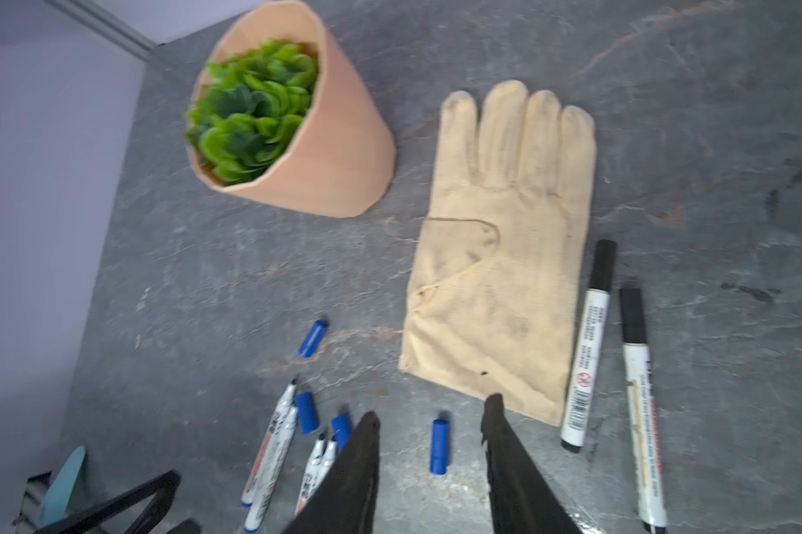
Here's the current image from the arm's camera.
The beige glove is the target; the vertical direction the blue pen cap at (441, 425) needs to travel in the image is up.
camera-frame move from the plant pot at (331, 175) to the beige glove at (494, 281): 12.6 cm to the right, 7.5 cm down and 1.9 cm forward
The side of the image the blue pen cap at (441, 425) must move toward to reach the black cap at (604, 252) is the right.
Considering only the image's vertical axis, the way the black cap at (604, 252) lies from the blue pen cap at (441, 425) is up.
